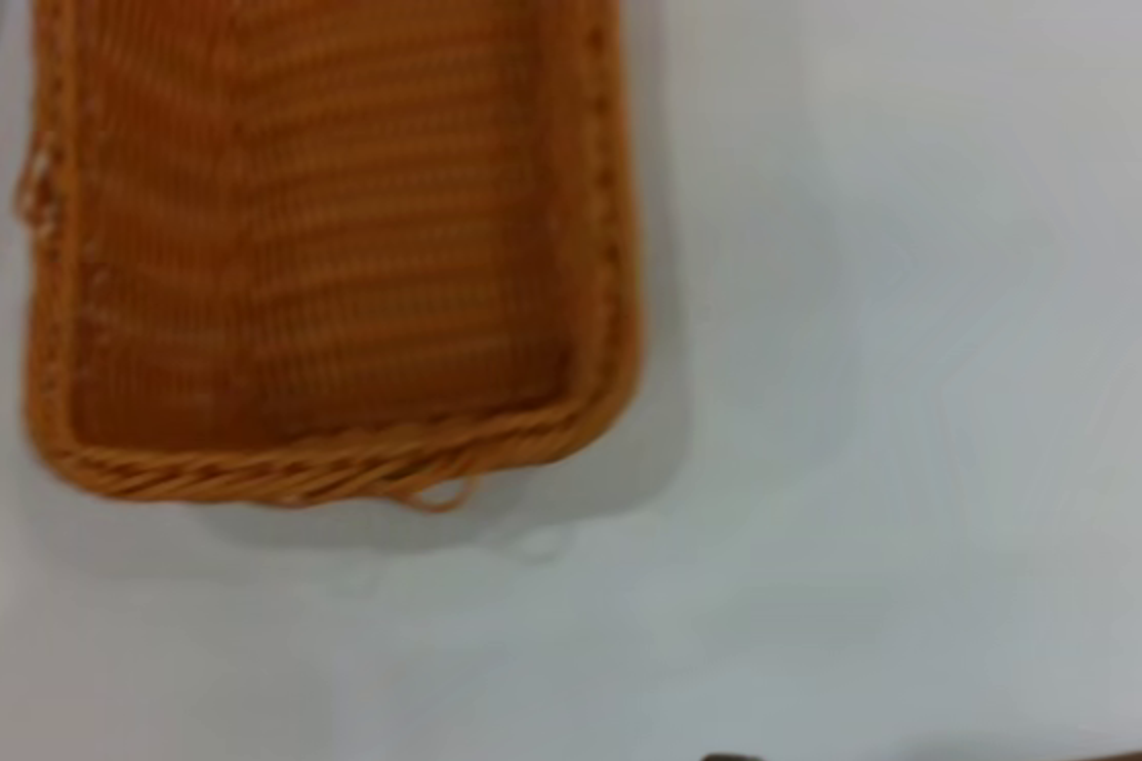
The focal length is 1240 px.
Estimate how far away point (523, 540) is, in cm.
45.3
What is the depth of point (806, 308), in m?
0.456
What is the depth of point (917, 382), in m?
0.446
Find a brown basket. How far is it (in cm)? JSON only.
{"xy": [335, 224], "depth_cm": 48.7}
